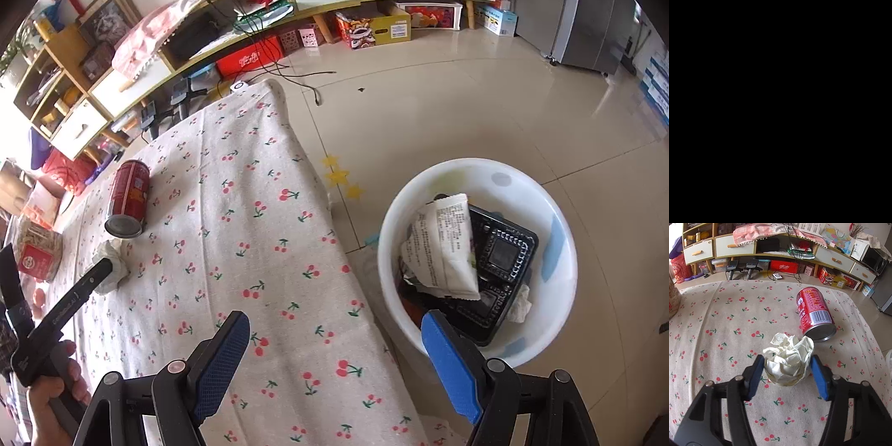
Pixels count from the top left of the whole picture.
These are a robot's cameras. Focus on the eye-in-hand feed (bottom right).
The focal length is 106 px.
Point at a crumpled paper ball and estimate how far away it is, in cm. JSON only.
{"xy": [789, 358], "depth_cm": 9.9}
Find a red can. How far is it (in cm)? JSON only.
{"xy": [813, 313], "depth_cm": 13.8}
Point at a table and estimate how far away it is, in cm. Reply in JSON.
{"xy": [722, 319], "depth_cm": 15.4}
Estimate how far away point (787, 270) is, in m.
0.929
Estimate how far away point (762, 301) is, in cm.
19.3
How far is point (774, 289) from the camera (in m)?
0.222
